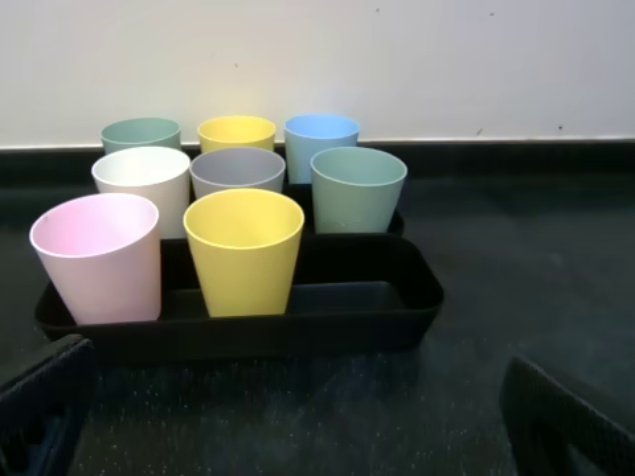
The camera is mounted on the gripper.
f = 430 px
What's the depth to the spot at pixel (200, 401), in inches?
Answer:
about 9.8 inches
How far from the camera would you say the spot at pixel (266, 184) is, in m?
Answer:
about 0.321 metres
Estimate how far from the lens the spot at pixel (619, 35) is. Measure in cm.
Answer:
about 48.3 centimetres
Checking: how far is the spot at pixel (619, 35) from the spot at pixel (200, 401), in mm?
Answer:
about 549 millimetres
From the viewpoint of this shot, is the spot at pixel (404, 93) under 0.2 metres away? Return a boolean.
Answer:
false
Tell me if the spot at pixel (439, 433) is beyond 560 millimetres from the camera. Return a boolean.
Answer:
false
